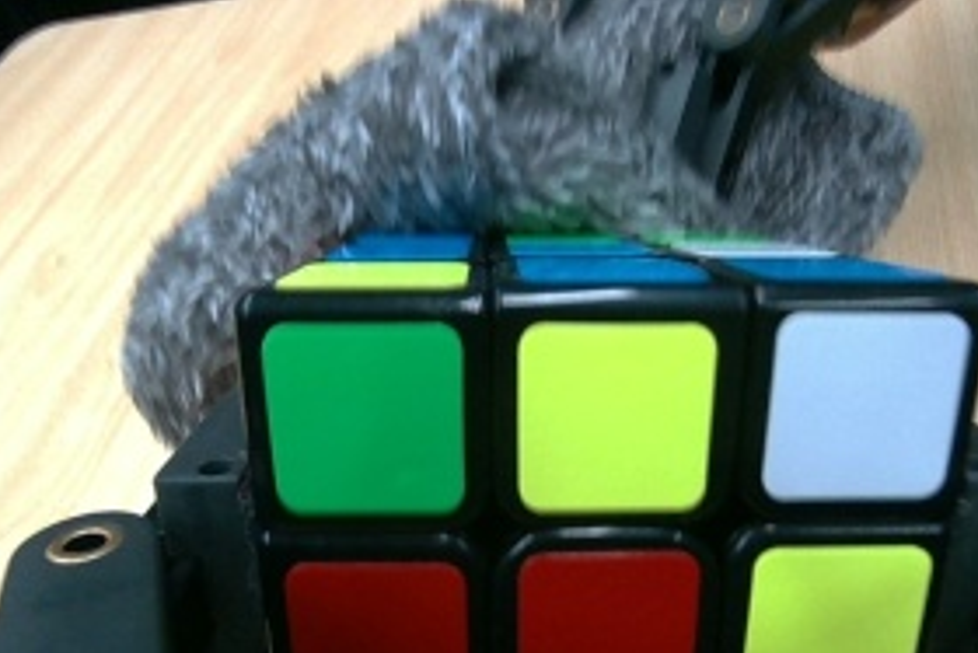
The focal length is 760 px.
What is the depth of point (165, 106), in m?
0.408
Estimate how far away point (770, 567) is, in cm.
6.5
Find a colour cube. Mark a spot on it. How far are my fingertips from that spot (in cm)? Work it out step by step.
Where the fingertips would meet: pixel (543, 383), depth ≈ 10.8 cm
Colour cube: pixel (606, 441), depth ≈ 6.1 cm
Forward = object depth - fingertip depth = 6.1 - 10.8 = -4.7 cm
Right of the fingertips ≈ 0.3 cm
Down from the fingertips ≈ 0.7 cm
Total distance = sqrt(forward^2 + right^2 + down^2) = sqrt((-4.7)^2 + 0.3^2 + 0.7^2) = 4.8 cm
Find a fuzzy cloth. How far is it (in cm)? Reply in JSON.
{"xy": [476, 134], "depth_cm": 8.4}
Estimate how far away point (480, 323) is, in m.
0.058
